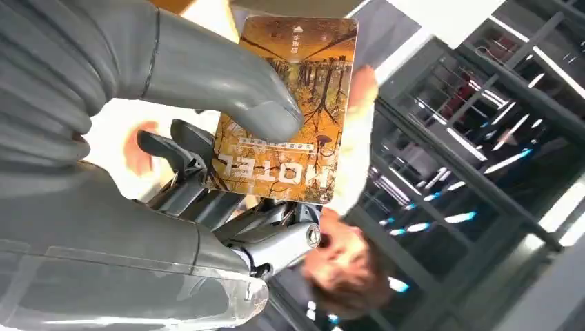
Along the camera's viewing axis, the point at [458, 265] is 277 cm out.
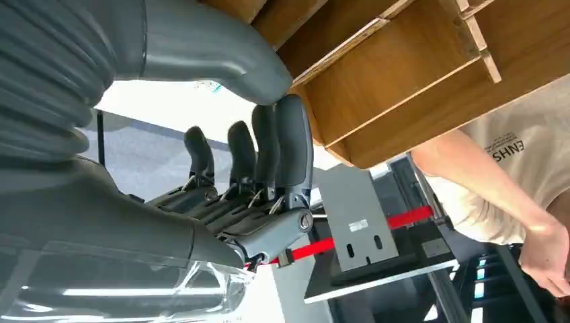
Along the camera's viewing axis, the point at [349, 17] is 13 cm out.
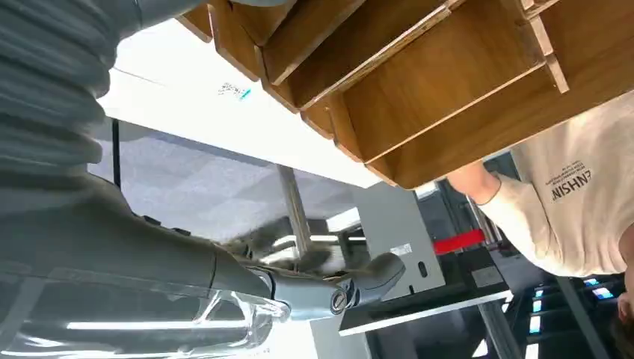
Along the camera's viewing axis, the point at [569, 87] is 15 cm out.
